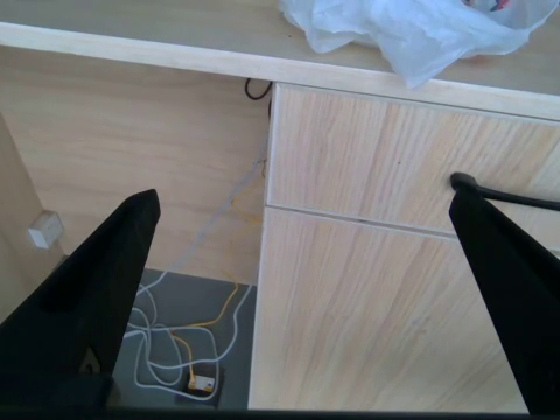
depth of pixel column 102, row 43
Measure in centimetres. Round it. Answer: 29 centimetres.
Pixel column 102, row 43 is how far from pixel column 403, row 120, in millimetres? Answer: 235 millimetres.
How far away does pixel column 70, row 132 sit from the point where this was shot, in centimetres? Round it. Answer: 97 centimetres.
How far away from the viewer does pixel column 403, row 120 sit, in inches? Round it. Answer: 12 inches.
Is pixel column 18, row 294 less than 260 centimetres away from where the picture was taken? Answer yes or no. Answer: Yes.
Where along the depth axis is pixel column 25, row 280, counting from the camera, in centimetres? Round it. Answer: 115 centimetres.
